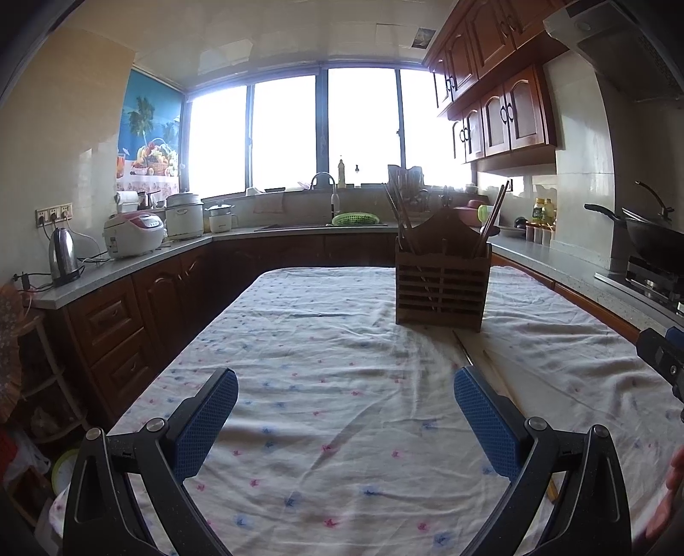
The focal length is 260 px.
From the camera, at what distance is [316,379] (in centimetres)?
28.7

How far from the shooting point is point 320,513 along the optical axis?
133mm

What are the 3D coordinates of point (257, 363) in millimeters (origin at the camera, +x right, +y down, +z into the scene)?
(-113, 90, 313)

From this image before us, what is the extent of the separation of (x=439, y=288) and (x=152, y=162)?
2.253m

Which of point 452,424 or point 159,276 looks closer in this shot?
point 452,424

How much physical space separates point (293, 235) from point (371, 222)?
1.542 feet

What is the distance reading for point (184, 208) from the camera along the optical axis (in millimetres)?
1341

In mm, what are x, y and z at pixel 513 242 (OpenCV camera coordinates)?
(740, -224, 983)

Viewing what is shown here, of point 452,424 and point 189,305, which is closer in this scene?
point 452,424

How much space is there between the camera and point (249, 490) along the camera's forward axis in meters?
0.147

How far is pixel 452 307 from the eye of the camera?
15.06 inches

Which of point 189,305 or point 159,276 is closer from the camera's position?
point 159,276

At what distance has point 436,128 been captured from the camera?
1.828 m

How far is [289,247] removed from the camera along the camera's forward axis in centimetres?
146.5

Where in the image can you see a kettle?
[63,255]

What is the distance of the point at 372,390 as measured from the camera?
0.266m

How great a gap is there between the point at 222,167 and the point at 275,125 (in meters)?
0.596

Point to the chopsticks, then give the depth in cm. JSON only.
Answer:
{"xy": [463, 347], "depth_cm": 33.3}

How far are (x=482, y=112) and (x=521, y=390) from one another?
65.58 inches
